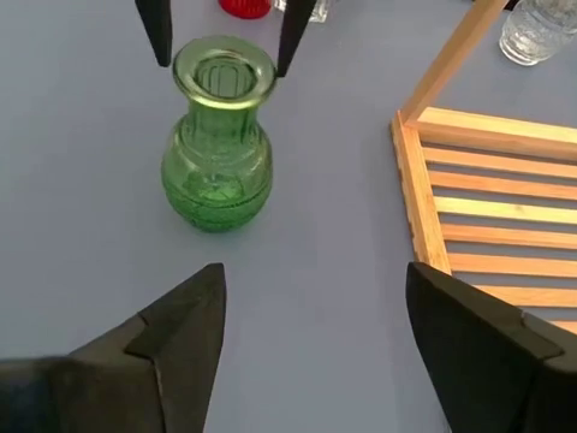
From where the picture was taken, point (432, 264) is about 29.8 centimetres away.
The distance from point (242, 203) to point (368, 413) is 15.8 centimetres.
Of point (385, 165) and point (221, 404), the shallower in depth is point (221, 404).
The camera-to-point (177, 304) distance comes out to 7.7 centimetres.
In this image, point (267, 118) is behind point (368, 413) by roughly 9.7 centimetres.
